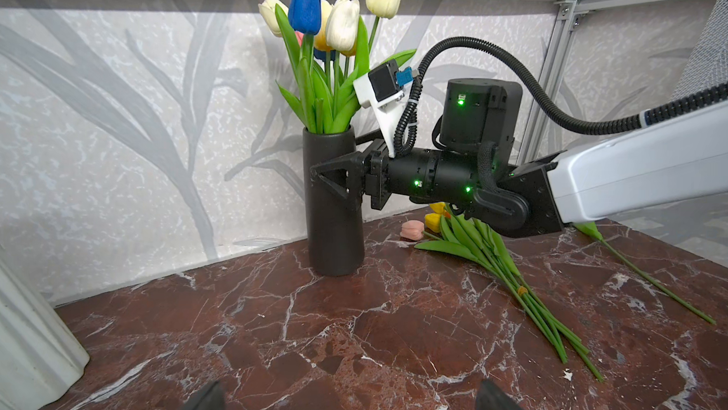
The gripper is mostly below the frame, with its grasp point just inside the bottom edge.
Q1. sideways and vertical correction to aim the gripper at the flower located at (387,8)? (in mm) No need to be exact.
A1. right: 46, up: 161

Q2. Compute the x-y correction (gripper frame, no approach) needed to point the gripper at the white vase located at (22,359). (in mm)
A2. left: 326, down: 137

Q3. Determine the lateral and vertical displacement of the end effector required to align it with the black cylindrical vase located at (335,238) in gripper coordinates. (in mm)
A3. left: 16, down: 103

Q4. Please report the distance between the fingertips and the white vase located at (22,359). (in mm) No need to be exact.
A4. 380

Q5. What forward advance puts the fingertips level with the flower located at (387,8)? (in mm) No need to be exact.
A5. 305

